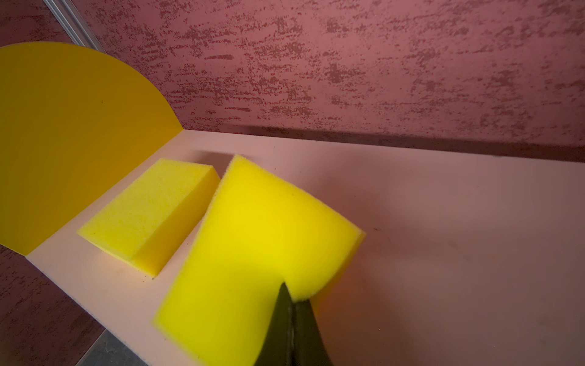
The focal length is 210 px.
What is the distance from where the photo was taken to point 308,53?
27.9 cm

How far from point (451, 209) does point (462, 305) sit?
0.191ft

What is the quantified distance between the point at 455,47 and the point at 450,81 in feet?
0.109

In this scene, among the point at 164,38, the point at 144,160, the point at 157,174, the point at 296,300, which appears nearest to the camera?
the point at 296,300

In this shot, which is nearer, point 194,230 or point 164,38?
point 194,230

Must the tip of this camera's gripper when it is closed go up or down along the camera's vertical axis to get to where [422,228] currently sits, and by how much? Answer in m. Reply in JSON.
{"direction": "up", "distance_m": 0.020}

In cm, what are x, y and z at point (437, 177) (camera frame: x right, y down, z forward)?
(11.5, -0.1, 15.8)

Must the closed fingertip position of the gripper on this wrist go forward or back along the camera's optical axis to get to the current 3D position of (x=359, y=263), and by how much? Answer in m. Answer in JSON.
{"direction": "forward", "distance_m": 0.032}

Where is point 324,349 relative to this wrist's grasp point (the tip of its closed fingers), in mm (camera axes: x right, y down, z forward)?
(11, -4, -34)

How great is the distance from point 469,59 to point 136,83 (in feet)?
1.229

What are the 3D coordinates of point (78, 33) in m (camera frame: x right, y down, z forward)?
(-0.452, -0.291, 0.442)

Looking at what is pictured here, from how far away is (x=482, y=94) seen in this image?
0.750 feet

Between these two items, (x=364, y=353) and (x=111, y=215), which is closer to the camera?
(x=364, y=353)

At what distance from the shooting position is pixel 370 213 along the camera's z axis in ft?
0.489

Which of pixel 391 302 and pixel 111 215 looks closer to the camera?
pixel 391 302

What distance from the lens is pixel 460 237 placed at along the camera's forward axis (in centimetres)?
12.5

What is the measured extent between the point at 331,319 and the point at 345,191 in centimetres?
8.7

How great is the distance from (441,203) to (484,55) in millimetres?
175

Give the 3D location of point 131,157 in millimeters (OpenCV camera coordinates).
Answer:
(-193, -23, 254)

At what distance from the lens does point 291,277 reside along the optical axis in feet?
0.267

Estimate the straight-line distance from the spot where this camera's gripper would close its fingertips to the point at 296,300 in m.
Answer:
0.016

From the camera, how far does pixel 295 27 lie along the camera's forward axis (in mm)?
265

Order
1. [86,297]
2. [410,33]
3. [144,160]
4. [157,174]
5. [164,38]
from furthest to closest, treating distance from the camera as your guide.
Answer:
[164,38], [144,160], [410,33], [157,174], [86,297]

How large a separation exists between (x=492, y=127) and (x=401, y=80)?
0.119 m

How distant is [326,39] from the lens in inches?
10.18

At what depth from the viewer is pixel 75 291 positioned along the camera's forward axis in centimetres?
15.3

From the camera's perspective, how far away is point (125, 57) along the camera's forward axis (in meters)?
0.460
